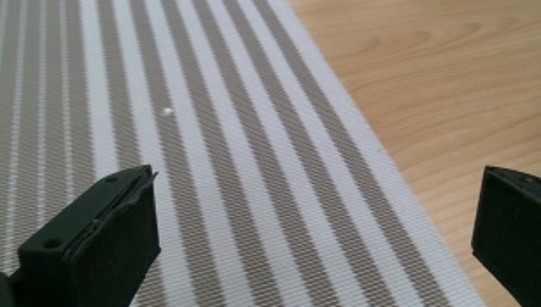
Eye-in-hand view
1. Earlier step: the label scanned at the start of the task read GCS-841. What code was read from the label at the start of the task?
The label read GCS-841.
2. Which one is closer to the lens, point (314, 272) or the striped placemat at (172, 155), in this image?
Comparing how far point (314, 272) and the striped placemat at (172, 155) are from the camera, the nearer is point (314, 272).
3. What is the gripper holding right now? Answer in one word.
Nothing
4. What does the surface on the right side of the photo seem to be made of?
It seems to be made of light wood or a wood-look laminate.
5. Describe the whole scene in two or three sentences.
A woven mat with grey-brown and whitish stripes lies on a light wood-look surface. A tiny pale speck sits on the mat, and two dark gripper fingers show at the lower left and right edges. Nothing is between the fingers.
